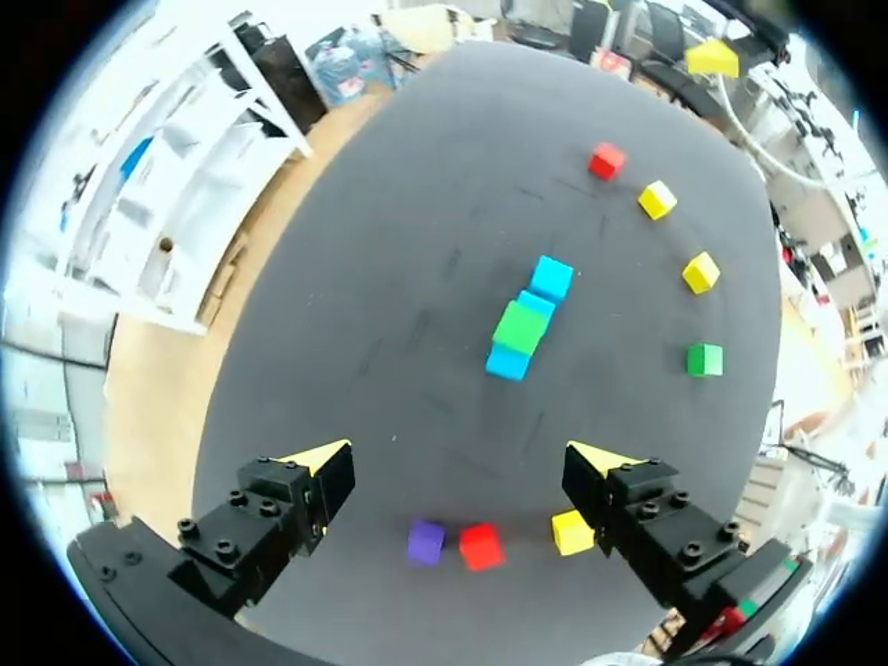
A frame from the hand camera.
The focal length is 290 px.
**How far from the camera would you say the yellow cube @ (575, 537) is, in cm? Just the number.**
19.3

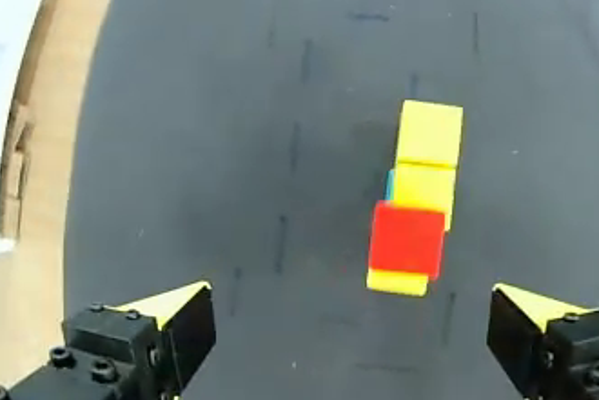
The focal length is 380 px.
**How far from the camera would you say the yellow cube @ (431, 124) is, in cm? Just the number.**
19.0

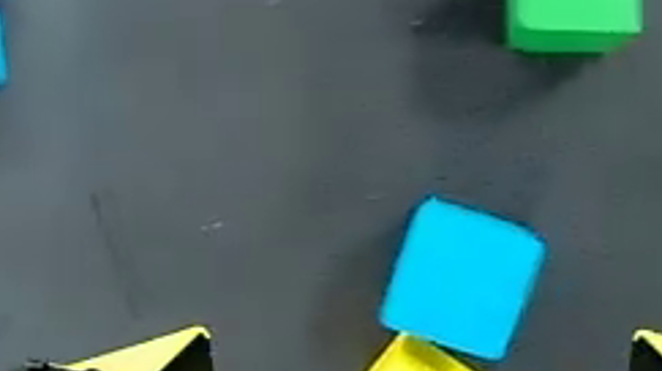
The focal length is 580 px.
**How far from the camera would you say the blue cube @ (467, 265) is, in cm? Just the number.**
12.6

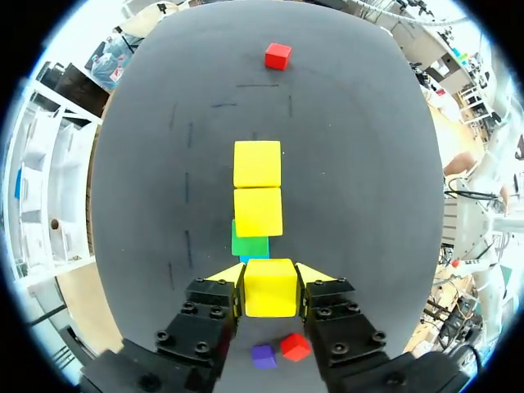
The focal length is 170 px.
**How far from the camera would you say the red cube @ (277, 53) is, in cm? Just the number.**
17.3

